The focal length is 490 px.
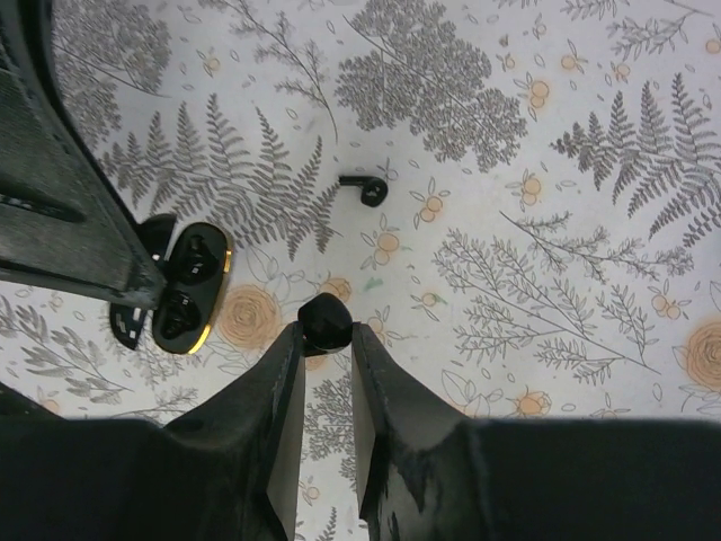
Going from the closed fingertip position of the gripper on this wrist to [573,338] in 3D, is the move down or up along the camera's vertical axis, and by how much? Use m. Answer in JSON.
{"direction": "down", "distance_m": 0.022}

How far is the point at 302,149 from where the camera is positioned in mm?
301

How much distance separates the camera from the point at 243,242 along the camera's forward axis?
0.982ft

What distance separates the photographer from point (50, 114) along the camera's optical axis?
0.454 ft

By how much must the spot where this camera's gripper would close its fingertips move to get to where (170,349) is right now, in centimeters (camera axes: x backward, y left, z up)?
(-3.6, 6.4, -1.1)

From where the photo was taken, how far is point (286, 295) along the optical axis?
300 millimetres

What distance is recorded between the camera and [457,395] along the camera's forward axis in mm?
303

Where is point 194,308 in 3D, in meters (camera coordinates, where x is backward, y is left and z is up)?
(-0.182, 0.064, -0.014)

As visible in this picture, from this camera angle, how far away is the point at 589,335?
0.306 m

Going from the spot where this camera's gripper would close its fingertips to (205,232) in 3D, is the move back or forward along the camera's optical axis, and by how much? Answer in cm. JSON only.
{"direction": "forward", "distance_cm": 3.4}

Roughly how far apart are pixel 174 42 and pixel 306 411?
0.246 meters

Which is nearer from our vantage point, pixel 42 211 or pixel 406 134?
pixel 42 211

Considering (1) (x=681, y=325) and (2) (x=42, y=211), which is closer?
(2) (x=42, y=211)

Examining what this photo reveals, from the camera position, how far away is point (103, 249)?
0.508ft

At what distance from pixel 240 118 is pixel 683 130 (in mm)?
273

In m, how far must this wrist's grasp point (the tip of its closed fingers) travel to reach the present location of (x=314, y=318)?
0.007

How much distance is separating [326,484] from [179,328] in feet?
0.550

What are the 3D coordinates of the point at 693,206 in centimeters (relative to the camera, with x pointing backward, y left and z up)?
(-31.0, -20.3, 3.9)

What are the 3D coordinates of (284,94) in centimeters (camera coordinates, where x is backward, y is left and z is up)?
(-30.2, 4.8, 11.0)

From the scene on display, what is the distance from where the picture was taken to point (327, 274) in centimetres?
30.1

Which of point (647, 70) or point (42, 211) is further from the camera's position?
point (647, 70)

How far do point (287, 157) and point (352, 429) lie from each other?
6.83 inches

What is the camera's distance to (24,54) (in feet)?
0.436

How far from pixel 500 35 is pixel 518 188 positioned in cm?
9.6

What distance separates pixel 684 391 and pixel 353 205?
233 millimetres
